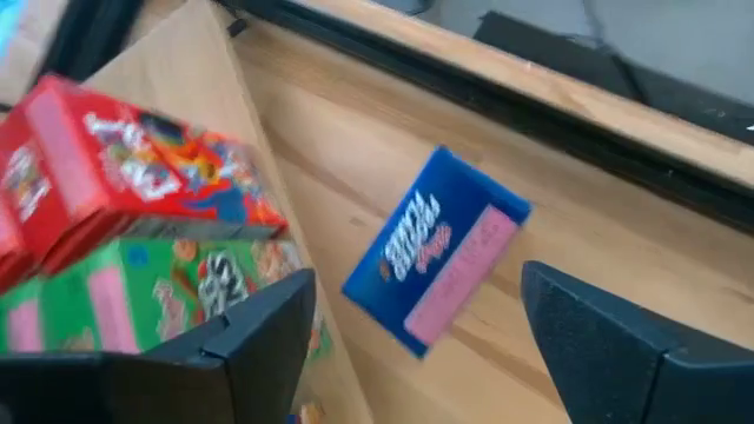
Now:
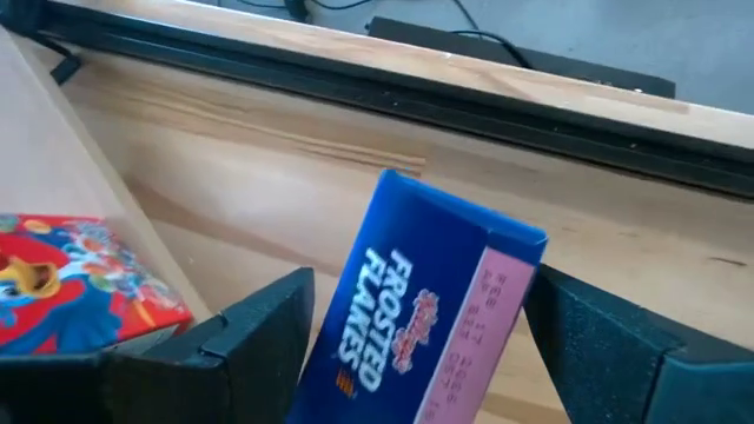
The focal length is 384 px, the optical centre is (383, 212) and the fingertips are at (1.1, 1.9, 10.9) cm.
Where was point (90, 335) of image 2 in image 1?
[232, 214]
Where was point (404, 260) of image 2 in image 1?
[436, 202]
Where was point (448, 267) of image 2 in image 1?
[462, 212]
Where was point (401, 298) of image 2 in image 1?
[429, 226]
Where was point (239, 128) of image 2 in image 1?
[349, 96]
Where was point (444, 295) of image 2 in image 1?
[455, 229]
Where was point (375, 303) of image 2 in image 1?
[413, 226]
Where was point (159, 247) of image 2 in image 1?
[275, 172]
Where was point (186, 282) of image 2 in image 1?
[287, 201]
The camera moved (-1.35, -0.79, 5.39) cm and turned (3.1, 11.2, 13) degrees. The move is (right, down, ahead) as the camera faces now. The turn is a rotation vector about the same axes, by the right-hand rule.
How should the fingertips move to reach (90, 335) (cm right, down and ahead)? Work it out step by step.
Match in image 1: (232, 214)
Lens distortion: small
Without the rotation = (232, 214) rotated by (-3.1, -11.2, -13) degrees = (144, 283)
Parallax in x = 144 - 90 = 54 px
Pixels from centre = 144 - 383 = -239 px
Depth = (focal length * move right - pixels from centre * move ahead) / parallax = (384 * (-1.35) - (-239) * 5.39) / 54 = (-518.4 - (-1288.21)) / 54 = 769.81 / 54 = 14.3 cm
Right of the camera ~ -11.1 cm
Down from the camera ~ 4.6 cm
From the fingertips = (right, down, depth) - fingertips = (-11.1, 4.6, 14.3) - (1.1, 1.9, 10.9) = (-12.2, 2.7, 3.4) cm
Would closing now pinch that exact spot? no
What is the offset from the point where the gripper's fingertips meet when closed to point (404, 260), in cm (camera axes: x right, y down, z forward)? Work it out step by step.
Match in image 1: (436, 202)
Lens distortion: small
Without the rotation = (436, 202) rotated by (-3.1, -11.2, -13) degrees = (360, 220)
Parallax in x = 360 - 404 = -44 px
Pixels from centre = 360 - 383 = -23 px
Depth = (focal length * move right - pixels from centre * move ahead) / parallax = (384 * (-1.35) - (-23) * 5.39) / (-44) = (-518.4 - (-123.97)) / (-44) = -394.43 / (-44) = 9.0 cm
Right of the camera = (x - centre x) * depth / focal length = (404 - 383) * 9.0 / 384 = 0.5 cm
Down from the camera = (y - centre y) * depth / focal length = (260 - 212) * 9.0 / 384 = 1.1 cm
From the fingertips = (right, down, depth) - fingertips = (0.5, 1.1, 9.0) - (1.1, 1.9, 10.9) = (-0.6, -0.8, -1.9) cm
Would closing now pinch that exact spot? maybe
